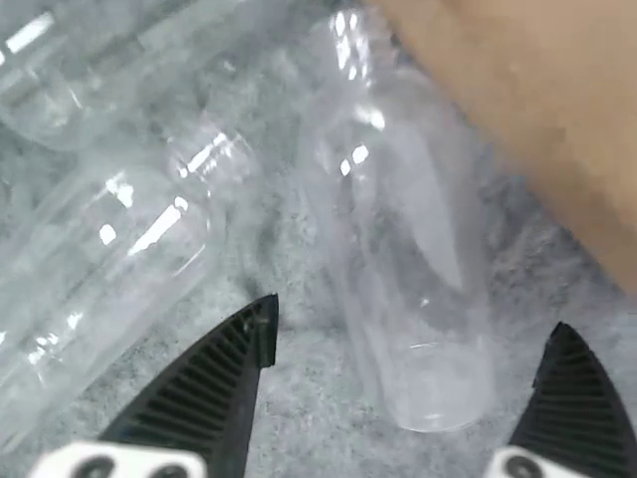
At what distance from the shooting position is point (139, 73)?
13.0cm

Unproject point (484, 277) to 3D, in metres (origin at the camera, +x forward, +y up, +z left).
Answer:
(0.157, -0.013, -0.055)

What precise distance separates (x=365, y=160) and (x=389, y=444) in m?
0.115

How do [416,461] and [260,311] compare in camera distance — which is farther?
[416,461]

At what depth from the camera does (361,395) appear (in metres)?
0.171

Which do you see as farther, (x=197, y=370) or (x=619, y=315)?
(x=619, y=315)

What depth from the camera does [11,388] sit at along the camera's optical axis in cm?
16.3

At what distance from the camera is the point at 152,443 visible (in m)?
0.082

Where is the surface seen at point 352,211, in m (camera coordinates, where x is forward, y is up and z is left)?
(0.147, 0.009, -0.008)

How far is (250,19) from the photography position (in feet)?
0.417

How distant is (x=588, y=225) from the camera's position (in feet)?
0.510

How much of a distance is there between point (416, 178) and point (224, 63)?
6.8 cm

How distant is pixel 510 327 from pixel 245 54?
0.129m

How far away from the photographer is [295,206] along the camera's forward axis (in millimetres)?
145

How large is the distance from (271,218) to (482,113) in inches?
3.04

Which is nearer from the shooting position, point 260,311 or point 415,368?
point 260,311

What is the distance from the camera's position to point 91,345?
15.9cm

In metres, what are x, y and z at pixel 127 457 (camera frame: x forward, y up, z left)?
(0.073, -0.035, 0.032)

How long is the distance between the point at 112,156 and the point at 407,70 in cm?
9.3

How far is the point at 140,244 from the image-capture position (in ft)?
0.482

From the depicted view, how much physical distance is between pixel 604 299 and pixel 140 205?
16.4 centimetres
